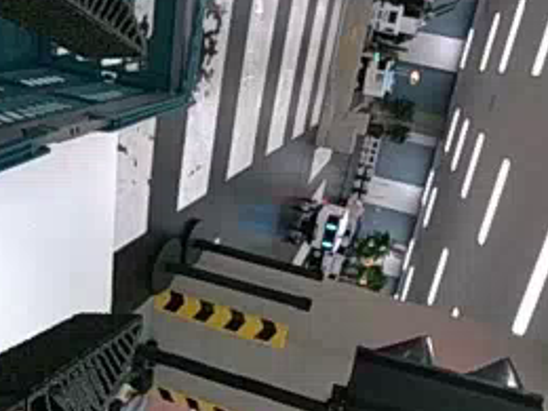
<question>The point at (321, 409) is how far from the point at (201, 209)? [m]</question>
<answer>1.68</answer>
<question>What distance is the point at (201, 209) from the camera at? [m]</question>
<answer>3.08</answer>
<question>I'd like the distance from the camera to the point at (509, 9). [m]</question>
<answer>8.32</answer>
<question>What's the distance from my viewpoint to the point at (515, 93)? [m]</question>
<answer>6.36</answer>
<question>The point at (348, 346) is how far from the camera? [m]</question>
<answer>2.57</answer>
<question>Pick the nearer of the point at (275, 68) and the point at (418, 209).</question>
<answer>point at (275, 68)</answer>
